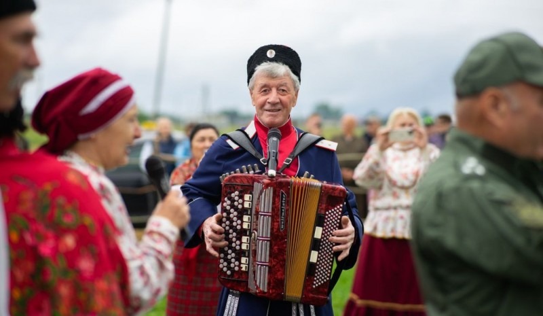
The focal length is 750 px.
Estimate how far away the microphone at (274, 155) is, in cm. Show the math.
Edges: (275, 127), (270, 176)
Actual span parallel to the image plane ≈ 26.4 cm
Span in pixels = √((275 - 270)² + (176 - 127)²) = 49 px
Distance = focal length · actual span / span in pixels = 750 · 26.4 / 49 = 404.1 cm
